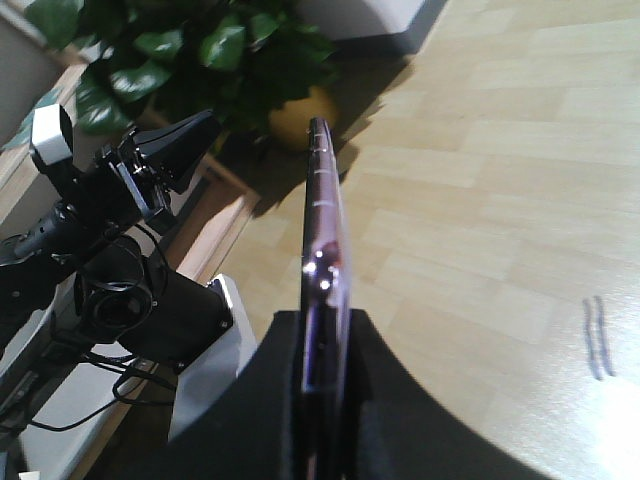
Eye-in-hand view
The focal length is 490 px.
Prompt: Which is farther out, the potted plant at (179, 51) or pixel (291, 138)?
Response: pixel (291, 138)

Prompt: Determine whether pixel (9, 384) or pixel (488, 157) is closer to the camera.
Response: pixel (9, 384)

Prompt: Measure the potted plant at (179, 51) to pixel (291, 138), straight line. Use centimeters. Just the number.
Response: 63

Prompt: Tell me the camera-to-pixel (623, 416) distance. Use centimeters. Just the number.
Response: 86

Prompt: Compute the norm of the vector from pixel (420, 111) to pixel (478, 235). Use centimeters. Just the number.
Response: 60

